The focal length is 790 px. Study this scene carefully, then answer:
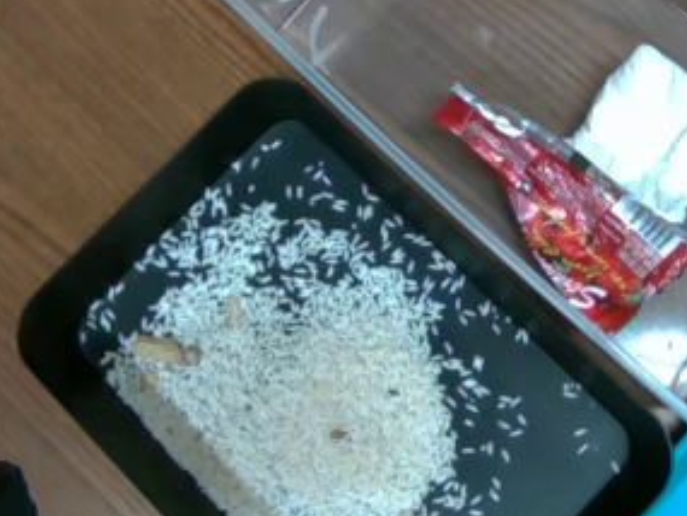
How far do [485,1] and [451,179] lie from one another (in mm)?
102

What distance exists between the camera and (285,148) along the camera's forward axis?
42.1cm

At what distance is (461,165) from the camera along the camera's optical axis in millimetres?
402

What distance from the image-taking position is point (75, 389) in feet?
1.36

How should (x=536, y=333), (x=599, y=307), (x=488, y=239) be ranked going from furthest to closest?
(x=536, y=333), (x=599, y=307), (x=488, y=239)

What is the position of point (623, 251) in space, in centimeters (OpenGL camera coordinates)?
(12.9, 0.3, -35.1)

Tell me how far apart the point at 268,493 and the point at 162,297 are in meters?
0.11

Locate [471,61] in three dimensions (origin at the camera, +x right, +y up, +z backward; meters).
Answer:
(0.069, 0.106, -0.414)

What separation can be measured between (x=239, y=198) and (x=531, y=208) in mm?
154

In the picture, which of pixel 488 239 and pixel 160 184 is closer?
pixel 488 239

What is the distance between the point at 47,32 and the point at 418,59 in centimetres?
21.2

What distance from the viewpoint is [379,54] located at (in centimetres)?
42.1

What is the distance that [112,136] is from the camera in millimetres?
441

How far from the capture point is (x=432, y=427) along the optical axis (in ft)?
1.29

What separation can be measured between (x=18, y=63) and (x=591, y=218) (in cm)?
32.7

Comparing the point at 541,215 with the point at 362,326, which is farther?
the point at 362,326

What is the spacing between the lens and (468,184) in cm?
39.9

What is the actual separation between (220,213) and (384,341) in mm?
110

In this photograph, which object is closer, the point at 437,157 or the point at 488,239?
the point at 488,239

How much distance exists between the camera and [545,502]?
1.248 feet

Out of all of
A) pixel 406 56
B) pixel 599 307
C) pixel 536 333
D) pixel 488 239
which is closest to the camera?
pixel 488 239

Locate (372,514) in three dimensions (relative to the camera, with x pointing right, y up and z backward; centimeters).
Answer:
(1.5, -12.7, -39.2)

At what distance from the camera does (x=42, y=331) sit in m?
0.41
